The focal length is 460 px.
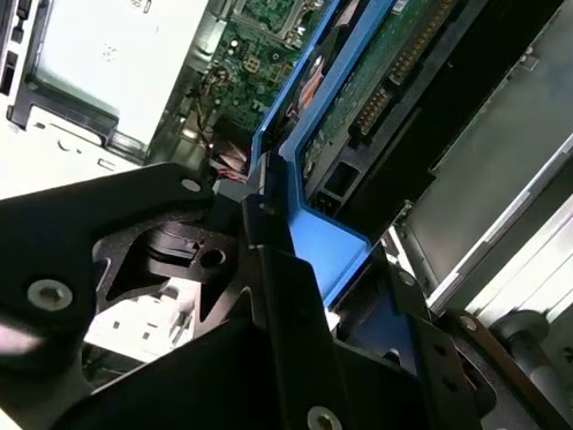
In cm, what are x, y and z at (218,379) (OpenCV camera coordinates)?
(-1.1, 2.6, 7.1)

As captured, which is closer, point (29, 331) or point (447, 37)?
point (29, 331)

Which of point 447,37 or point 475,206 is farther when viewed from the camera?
point 475,206

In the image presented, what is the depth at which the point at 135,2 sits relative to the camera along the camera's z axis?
0.837 feet

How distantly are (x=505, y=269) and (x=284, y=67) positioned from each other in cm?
35.5

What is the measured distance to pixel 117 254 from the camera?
91mm

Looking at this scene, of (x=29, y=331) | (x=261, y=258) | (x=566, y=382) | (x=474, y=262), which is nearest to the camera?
(x=29, y=331)

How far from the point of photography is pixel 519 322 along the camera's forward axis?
0.57 metres

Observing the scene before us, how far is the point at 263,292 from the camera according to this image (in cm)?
8.6

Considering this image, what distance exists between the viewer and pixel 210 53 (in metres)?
0.40

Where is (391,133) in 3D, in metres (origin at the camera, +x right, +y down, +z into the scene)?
(0.029, -0.023, 0.128)

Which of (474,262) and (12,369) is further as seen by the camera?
(474,262)

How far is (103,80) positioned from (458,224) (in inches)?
11.00

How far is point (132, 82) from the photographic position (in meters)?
0.28

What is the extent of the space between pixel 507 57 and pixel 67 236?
0.357 feet

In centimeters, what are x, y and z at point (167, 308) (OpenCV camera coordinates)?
(-14.1, 11.1, 53.7)

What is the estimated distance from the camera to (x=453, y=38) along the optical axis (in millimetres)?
115

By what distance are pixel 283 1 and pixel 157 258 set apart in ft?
1.09

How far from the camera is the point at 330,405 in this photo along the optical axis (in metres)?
0.07

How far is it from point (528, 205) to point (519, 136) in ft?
0.24

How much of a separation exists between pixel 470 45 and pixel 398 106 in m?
0.02

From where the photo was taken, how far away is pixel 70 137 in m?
0.28

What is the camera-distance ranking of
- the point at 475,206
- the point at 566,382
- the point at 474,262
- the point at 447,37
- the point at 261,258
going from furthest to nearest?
the point at 566,382
the point at 475,206
the point at 474,262
the point at 447,37
the point at 261,258
